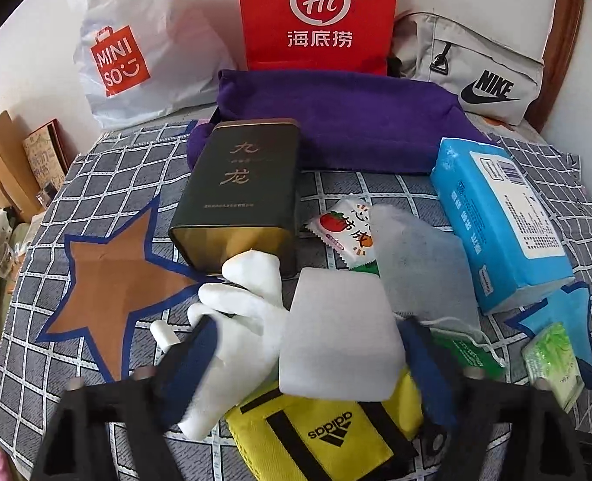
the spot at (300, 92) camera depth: 35.6 cm
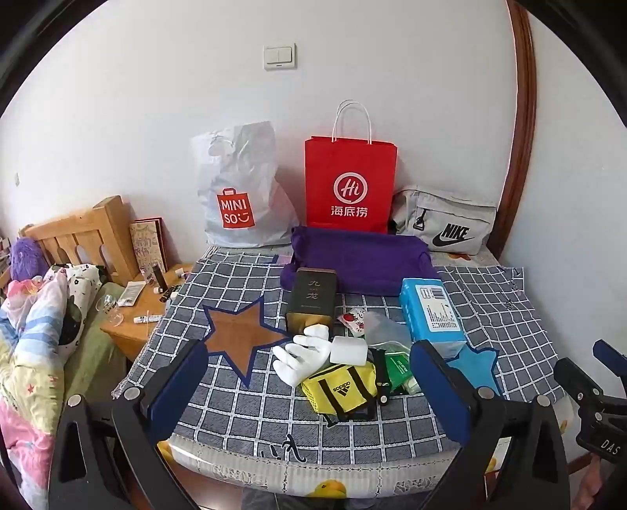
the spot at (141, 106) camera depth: 51.3 cm
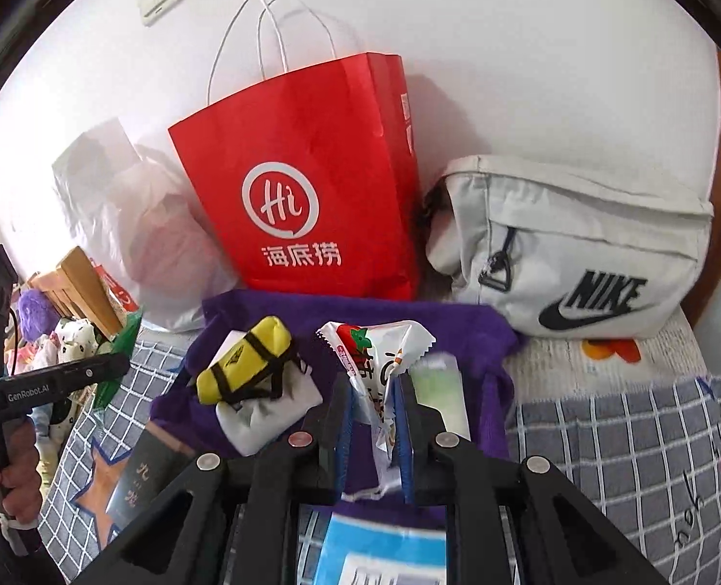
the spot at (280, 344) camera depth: 26.5 cm
